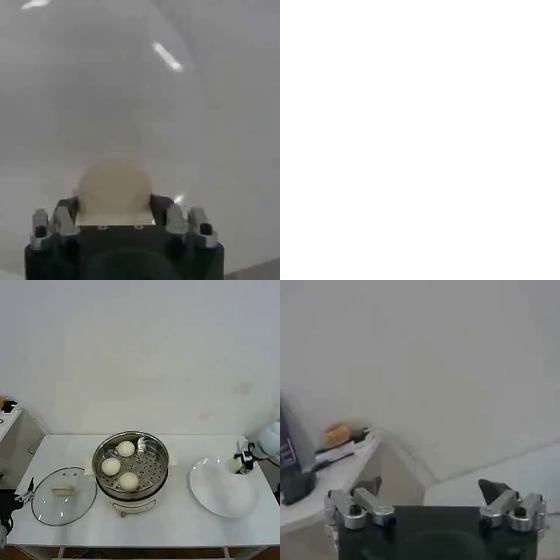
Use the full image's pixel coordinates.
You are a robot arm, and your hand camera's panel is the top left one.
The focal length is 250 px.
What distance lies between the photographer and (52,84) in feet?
0.874

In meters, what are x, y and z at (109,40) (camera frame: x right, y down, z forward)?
(-0.036, -0.113, 0.288)

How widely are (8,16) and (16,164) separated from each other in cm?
15.1

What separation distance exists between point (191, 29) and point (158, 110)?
12.1cm

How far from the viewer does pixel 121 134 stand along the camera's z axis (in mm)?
308

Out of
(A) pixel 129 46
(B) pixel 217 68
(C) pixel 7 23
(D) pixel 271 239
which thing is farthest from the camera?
(D) pixel 271 239

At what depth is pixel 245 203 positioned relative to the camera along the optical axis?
41.6 cm

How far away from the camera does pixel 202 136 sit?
14.28 inches

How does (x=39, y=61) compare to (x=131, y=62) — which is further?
(x=131, y=62)

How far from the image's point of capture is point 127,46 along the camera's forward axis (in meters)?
0.295

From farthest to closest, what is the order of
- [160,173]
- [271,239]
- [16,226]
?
[271,239], [160,173], [16,226]

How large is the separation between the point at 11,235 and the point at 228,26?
0.390 m

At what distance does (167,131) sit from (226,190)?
14.2cm

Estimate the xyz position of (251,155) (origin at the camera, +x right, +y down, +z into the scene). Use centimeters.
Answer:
(16.8, 2.4, 41.2)

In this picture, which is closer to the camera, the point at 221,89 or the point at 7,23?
the point at 7,23

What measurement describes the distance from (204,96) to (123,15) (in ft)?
0.507

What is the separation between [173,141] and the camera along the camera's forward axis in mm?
336

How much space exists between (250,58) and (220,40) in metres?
0.058

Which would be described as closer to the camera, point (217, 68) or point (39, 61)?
point (39, 61)

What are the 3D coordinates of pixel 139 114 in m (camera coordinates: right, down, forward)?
(-0.002, -0.031, 0.315)

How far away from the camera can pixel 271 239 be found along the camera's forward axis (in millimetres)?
449

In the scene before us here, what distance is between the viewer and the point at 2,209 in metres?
0.254

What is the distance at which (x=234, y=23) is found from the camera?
0.378 m
